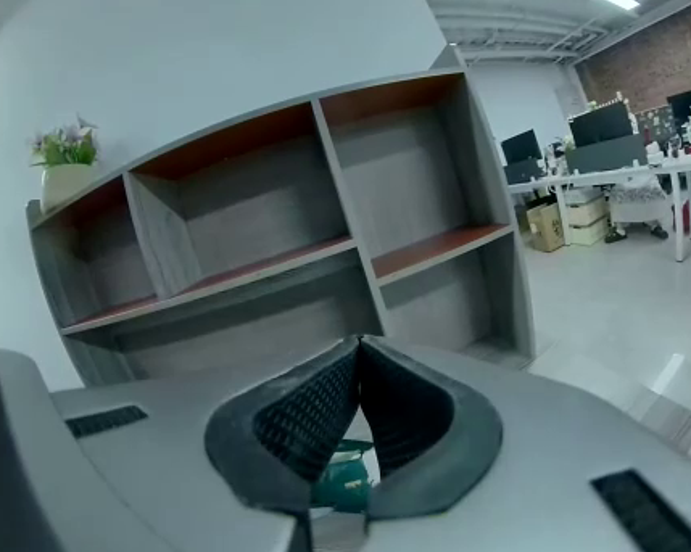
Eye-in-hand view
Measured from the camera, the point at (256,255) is 45 centimeters away.
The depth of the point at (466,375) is 8 centimeters.
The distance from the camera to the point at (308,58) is 36 centimeters.
